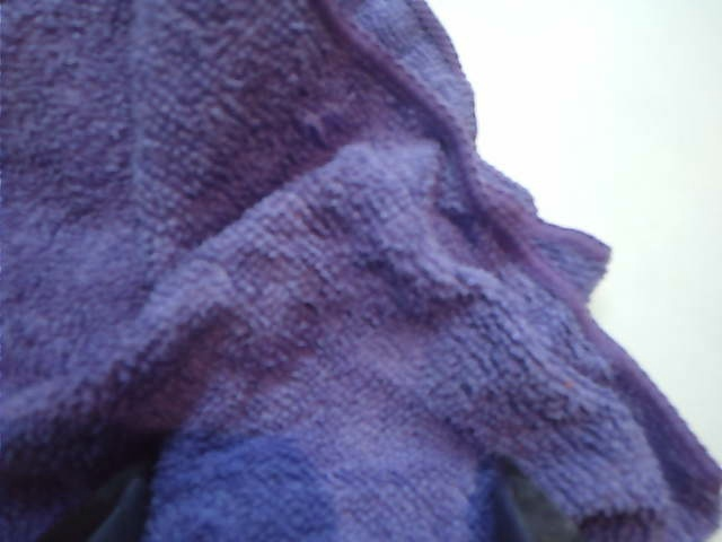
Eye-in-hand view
(1) Relative to the gripper, where exactly is the nubby purple cloth located at (339, 281): left/right, above/below, ahead/behind in cm? Roughly is fine. Say it as you would aloud.
Solution: Zero centimetres right / three centimetres up / three centimetres forward
